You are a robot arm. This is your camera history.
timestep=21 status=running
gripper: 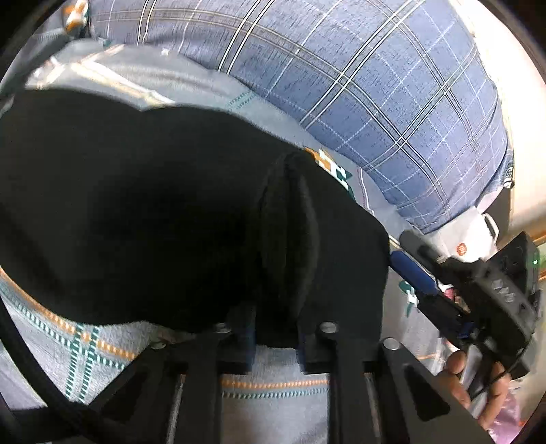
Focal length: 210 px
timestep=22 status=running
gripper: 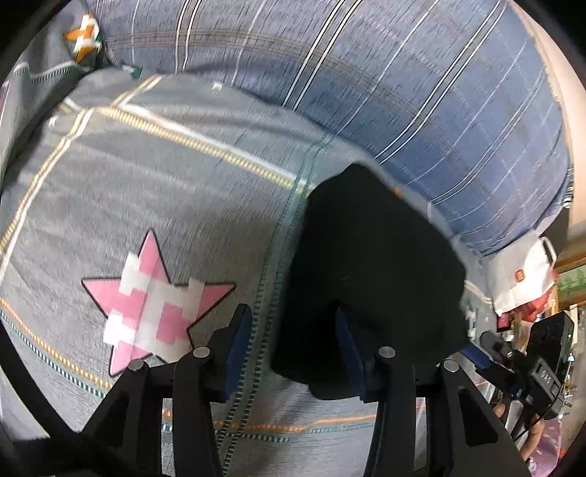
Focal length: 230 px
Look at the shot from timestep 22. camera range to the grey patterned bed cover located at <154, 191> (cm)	14.1
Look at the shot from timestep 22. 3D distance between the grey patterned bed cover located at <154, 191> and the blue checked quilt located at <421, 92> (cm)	32.1
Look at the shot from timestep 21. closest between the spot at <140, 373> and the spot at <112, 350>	spot at <140, 373>
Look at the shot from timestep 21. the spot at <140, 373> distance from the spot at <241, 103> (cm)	28.6
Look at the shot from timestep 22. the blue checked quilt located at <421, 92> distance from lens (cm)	20.1
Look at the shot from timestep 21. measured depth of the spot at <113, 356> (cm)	9.1
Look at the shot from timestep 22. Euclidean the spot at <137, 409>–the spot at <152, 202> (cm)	13.8
